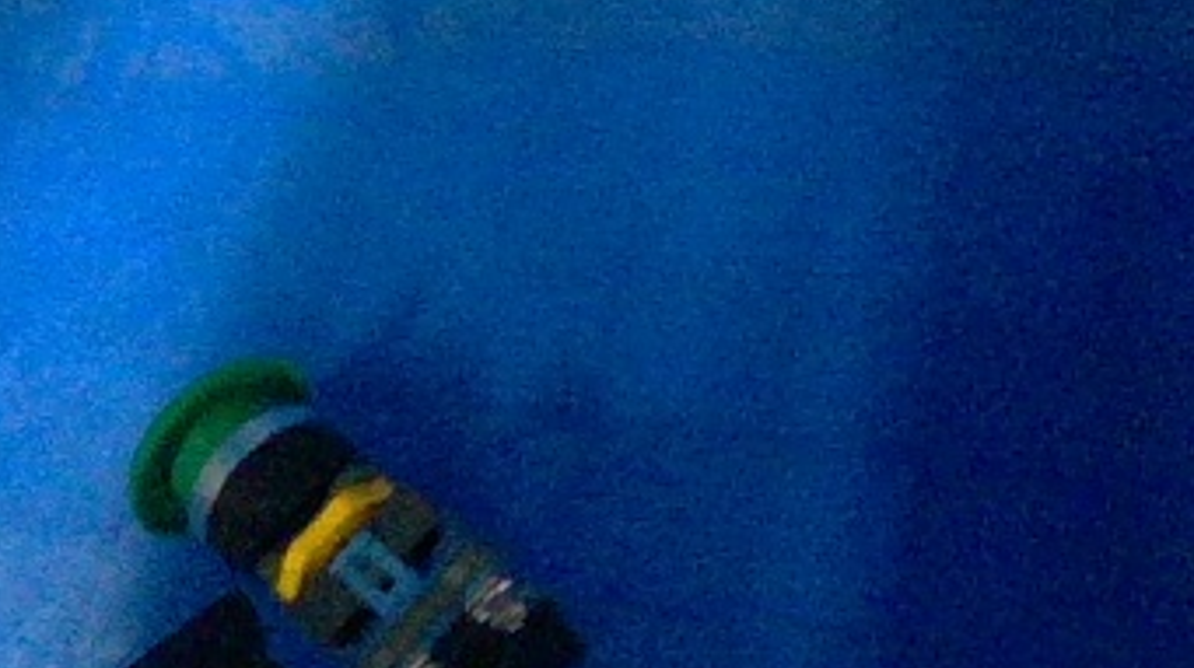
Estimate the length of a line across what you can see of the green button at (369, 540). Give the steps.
Physical size ≈ 2.7 cm
Endpoints: (298, 621), (414, 490)
Apparent size = √((414 − 298)² + (621 − 490)²) = 175 px
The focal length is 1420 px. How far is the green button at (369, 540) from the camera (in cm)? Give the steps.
Depth = focal length × physical size / apparent size = 1420 × 2.7 / 175 = 21.9 cm
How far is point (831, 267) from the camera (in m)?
0.277
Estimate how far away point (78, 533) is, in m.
0.272
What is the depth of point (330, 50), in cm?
31.5
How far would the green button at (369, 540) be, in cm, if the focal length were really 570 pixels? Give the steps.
Depth = focal length × physical size / apparent size = 570 × 2.7 / 175 = 8.8 cm
